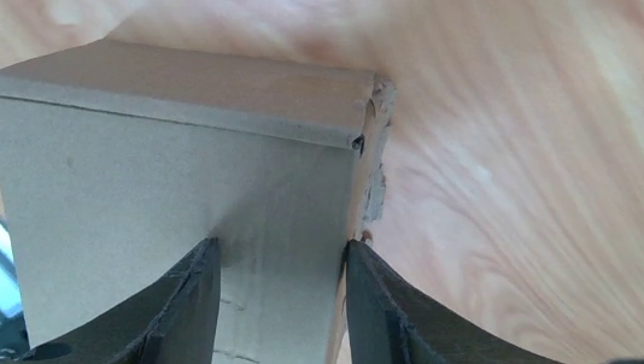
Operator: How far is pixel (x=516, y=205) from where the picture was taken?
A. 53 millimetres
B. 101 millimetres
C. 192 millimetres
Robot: C. 192 millimetres
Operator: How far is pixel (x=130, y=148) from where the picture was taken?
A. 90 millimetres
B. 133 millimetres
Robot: B. 133 millimetres
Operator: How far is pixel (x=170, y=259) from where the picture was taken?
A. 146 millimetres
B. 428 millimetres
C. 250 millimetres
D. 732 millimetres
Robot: A. 146 millimetres
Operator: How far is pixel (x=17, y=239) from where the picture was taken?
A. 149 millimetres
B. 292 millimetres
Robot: A. 149 millimetres
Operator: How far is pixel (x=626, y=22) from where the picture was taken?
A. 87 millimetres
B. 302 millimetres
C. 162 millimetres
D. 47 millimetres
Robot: C. 162 millimetres
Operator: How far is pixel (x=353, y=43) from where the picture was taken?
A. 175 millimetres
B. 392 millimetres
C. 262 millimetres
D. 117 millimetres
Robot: A. 175 millimetres
